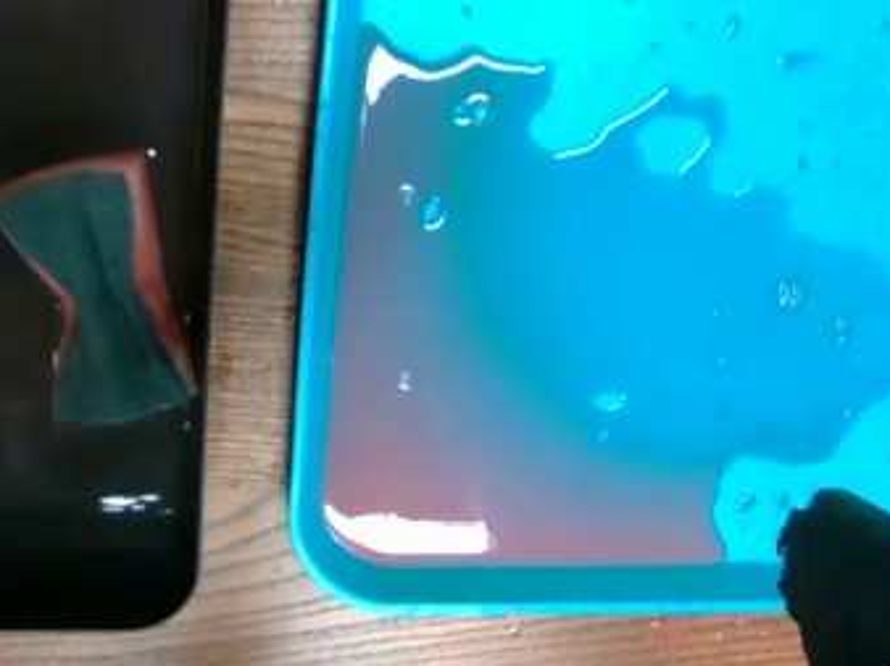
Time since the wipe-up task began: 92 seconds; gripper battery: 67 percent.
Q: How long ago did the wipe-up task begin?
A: The wipe-up task began 92 seconds ago.
Q: Is 13 cm more than the distance from the fingertips to the pinkish puddle @ <430, 459>?
A: No.
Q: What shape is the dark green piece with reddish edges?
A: Like a bow tie or hourglass
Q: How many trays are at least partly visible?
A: Two
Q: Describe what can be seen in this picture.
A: A bright blue tray with a spread of liquid in it sits on a wooden surface beside a black tray holding a dark green piece with reddish edges.
